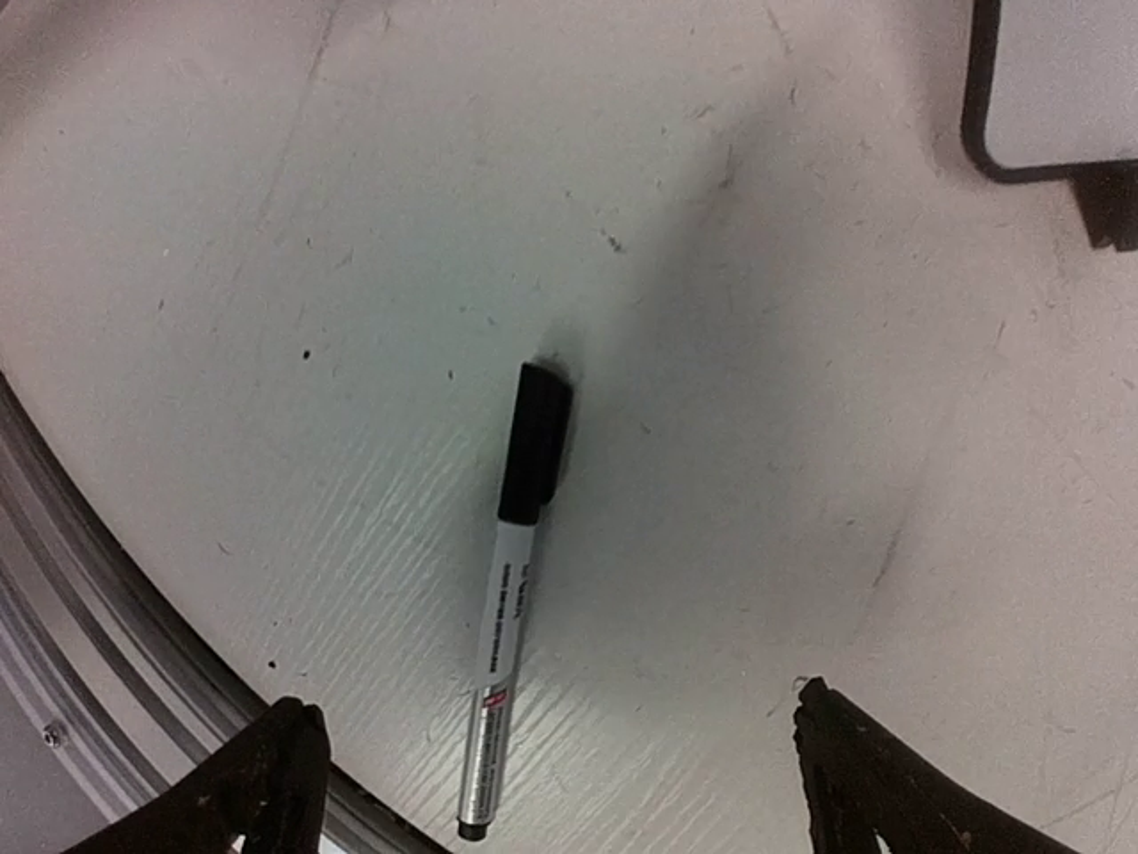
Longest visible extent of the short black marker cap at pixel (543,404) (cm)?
approx. 4.2 centimeters
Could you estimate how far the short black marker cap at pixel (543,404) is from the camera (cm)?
approx. 16.4 centimeters
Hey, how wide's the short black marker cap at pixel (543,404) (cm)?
approx. 1.5 centimeters
